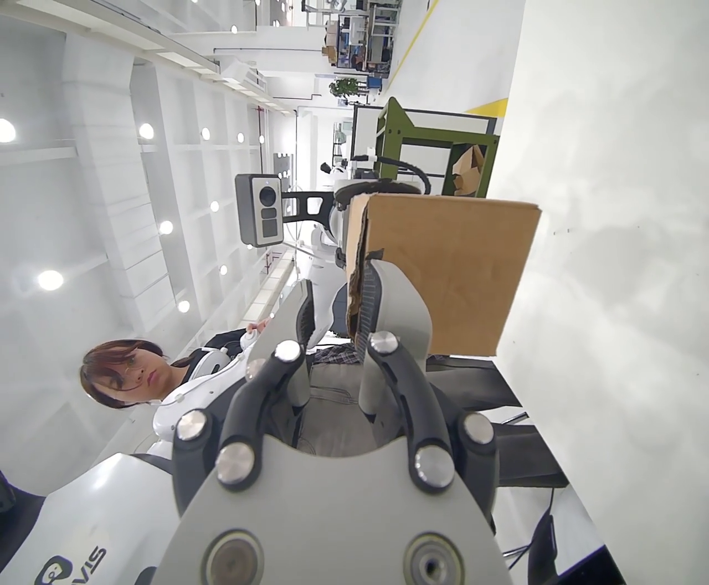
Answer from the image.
does the point at <417, 139> exceed 40 centimetres in distance from the camera
yes
What's the distance to the point at <135, 99> from the camera position? Write numbers in words.
three hundred fifty-two centimetres
Depth reading at the point at <503, 192>? Write numbers in words.
forty-four centimetres
Give the depth of the point at <156, 102> relative to the camera. Write numbers in words.
three hundred fifty-seven centimetres
Tell me which of the point at <457, 46> and the point at <286, 537> sits nearer to the lens.
the point at <286, 537>
what is distance between the point at <155, 361> and the point at <503, 192>
Write numbers in words.
eighty-six centimetres
depth from camera for the point at <155, 361>
Write numbers in words.
sixty-four centimetres
